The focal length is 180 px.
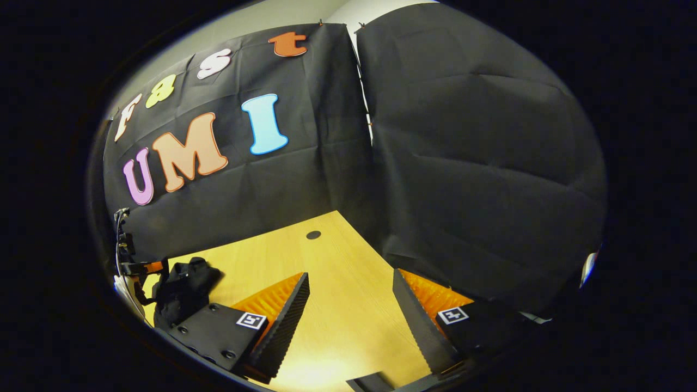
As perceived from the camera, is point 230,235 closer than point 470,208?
No

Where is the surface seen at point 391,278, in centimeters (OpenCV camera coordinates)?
(10.1, 16.0, 35.4)

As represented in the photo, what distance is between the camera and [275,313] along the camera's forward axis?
0.272 ft

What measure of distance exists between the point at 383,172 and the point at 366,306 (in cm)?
72.4

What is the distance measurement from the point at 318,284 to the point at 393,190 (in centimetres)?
65.5

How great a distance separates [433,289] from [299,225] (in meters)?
0.62

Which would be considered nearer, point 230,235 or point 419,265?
point 230,235

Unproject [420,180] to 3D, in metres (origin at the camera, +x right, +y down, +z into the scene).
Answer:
(0.316, -0.155, 0.694)

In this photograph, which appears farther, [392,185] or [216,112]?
[392,185]

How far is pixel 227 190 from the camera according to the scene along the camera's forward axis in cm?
63.5

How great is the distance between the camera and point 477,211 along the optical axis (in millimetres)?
506

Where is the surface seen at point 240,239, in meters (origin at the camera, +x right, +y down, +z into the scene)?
(-0.476, 0.136, 0.713)

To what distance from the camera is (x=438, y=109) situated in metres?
0.47

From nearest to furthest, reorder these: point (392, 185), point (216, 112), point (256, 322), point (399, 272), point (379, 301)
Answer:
point (256, 322)
point (399, 272)
point (379, 301)
point (216, 112)
point (392, 185)

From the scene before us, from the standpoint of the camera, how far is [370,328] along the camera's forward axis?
247mm

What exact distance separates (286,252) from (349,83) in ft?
2.90

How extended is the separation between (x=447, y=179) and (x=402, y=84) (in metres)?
0.48

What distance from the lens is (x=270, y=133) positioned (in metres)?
0.63

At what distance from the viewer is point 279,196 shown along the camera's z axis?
727mm

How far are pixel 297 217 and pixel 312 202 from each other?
103mm

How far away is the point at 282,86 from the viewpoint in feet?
1.86

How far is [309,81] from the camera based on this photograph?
0.59m

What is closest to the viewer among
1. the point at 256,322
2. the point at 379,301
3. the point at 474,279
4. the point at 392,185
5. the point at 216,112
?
the point at 256,322
